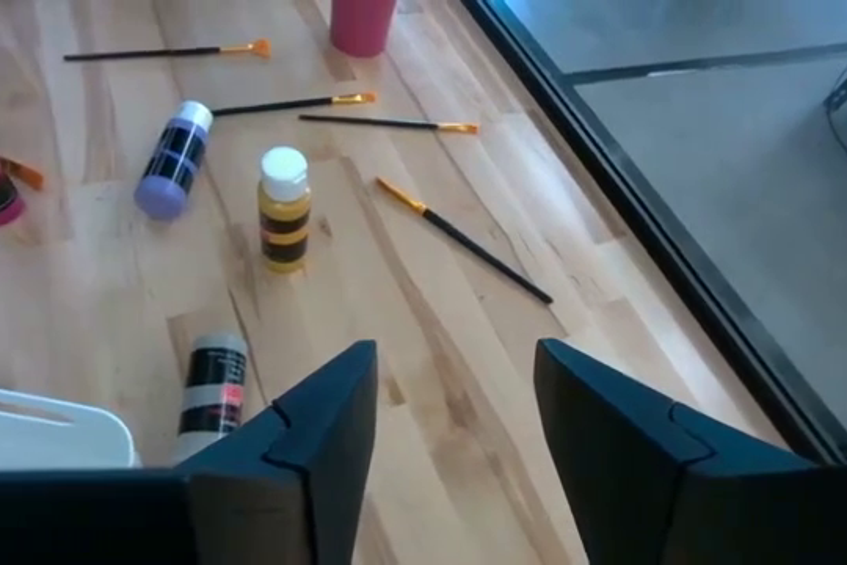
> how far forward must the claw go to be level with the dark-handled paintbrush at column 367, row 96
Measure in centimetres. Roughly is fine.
43cm
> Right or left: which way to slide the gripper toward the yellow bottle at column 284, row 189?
left
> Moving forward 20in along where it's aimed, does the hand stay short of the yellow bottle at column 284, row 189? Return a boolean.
false
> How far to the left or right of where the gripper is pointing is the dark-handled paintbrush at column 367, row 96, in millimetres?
left 62mm
